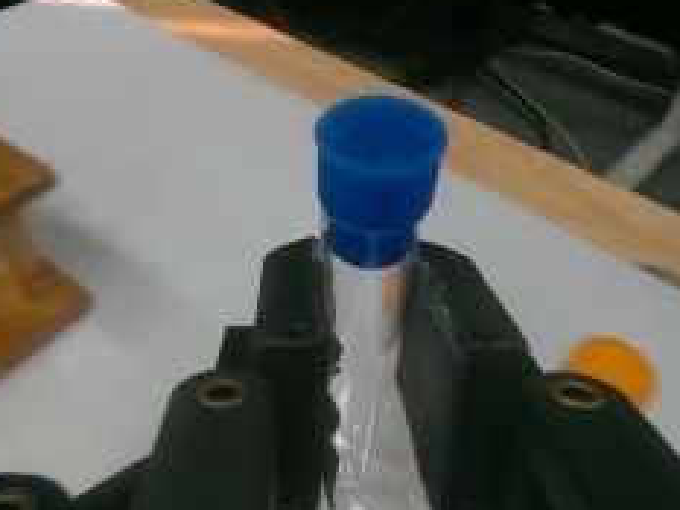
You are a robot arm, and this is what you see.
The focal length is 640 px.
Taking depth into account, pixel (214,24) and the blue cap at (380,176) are 22.5 inches apart.
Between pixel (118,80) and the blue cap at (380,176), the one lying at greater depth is pixel (118,80).
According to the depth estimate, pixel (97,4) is 21.8 inches from the camera.
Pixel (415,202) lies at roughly 2.8 inches from the camera.
